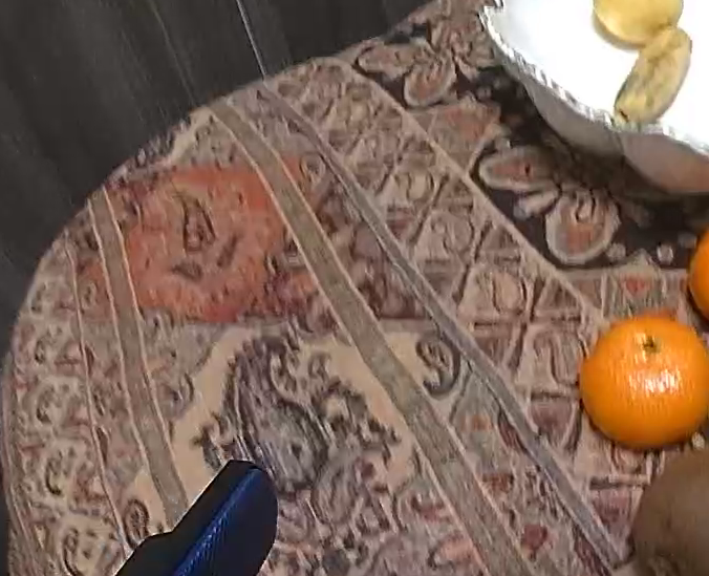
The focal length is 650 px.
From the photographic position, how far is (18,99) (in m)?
0.42

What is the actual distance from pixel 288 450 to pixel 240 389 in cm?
4.0

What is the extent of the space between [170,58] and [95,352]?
24.5 cm

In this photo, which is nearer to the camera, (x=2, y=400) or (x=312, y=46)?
(x=2, y=400)

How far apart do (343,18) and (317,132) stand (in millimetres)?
167

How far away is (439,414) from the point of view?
0.786ft

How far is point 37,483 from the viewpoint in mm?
272

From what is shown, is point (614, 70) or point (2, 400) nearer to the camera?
point (2, 400)

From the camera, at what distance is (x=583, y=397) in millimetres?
208

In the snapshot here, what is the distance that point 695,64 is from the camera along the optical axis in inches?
12.80

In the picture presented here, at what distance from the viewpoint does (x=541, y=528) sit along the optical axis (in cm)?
20.0

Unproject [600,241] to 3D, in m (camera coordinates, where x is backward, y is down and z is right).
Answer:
(-0.272, -0.021, 0.109)

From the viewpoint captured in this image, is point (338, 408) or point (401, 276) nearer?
point (338, 408)

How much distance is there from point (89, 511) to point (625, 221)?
27.5 cm

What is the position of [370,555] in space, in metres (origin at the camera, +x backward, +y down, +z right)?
(-0.211, 0.092, 0.002)

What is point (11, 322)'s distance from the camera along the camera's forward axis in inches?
20.78

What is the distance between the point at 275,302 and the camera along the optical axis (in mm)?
301
